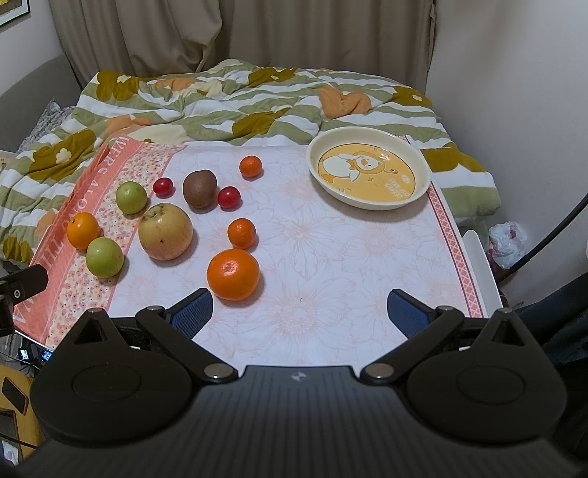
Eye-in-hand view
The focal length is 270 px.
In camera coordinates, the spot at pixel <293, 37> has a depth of 1.23 m.
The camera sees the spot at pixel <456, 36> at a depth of 0.85 m.
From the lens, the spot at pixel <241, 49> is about 1.27 m away.
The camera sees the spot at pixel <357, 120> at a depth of 0.93 m.
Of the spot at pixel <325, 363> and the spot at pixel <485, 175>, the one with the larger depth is the spot at pixel <485, 175>.
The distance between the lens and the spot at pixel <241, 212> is 0.39 m.
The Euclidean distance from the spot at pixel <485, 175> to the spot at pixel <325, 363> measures 0.63 m.
